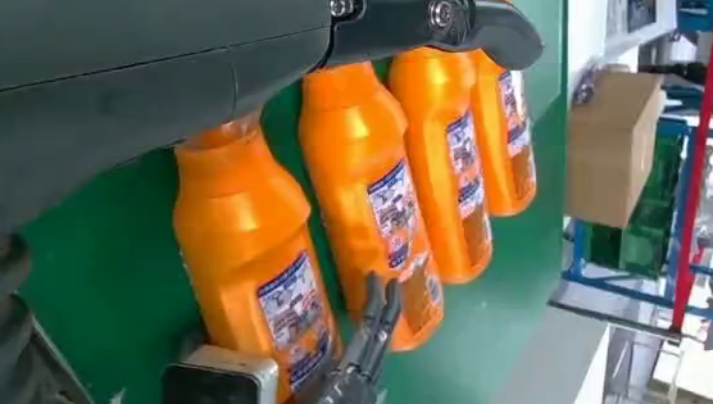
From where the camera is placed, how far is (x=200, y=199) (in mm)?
300

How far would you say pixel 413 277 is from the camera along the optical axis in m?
0.446

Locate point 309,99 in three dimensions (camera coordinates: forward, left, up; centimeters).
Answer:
(37.0, 3.1, 6.9)

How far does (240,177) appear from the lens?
0.982 feet

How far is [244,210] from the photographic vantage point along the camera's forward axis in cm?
30.2

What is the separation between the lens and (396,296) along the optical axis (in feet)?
1.383

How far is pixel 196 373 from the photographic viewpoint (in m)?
0.310

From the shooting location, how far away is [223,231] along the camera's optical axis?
11.88 inches

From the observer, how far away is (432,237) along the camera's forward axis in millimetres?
513

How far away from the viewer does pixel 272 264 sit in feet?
1.050

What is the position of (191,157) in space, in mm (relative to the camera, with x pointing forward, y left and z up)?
(294, 85, 24)
